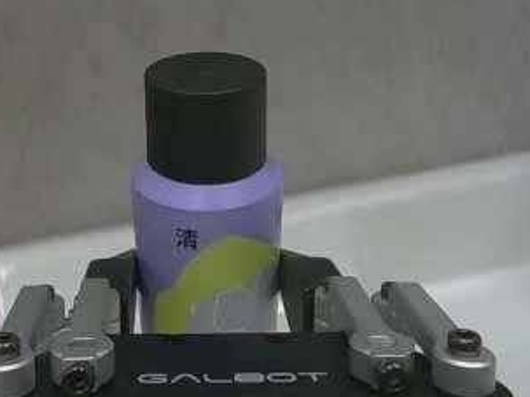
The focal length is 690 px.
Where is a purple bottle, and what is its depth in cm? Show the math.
Pixel: (209, 189)
Endpoints: (133, 193), (282, 193)
Span in pixels = 282 - 133 = 149 px
Real span ≈ 4.1 cm
Distance = focal length · real span / span in pixels = 690 · 4.1 / 149 = 19.0 cm
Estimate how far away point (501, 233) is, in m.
0.437
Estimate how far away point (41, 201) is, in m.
0.409
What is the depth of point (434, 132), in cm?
44.0
